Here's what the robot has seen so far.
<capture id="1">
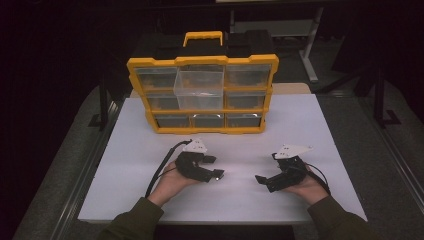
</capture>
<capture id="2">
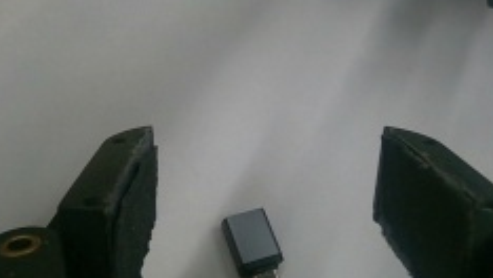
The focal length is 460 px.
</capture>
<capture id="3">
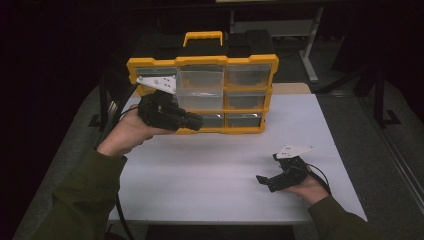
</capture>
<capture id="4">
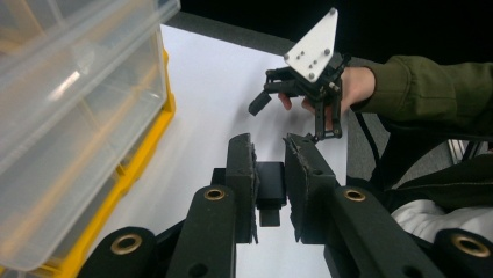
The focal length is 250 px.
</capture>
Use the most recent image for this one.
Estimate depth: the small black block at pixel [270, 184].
about 0.090 metres
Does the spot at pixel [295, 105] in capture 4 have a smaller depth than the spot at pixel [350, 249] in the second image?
nope
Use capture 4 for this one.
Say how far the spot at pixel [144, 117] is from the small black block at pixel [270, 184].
about 0.271 metres
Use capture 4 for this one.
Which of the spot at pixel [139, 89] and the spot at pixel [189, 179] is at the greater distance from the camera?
the spot at pixel [189, 179]
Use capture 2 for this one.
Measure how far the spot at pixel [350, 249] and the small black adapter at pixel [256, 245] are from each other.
about 0.037 metres
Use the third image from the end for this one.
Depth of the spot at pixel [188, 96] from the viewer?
about 0.183 metres
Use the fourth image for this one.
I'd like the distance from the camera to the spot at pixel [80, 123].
about 0.230 metres
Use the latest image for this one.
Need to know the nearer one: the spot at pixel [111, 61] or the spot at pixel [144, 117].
the spot at pixel [111, 61]
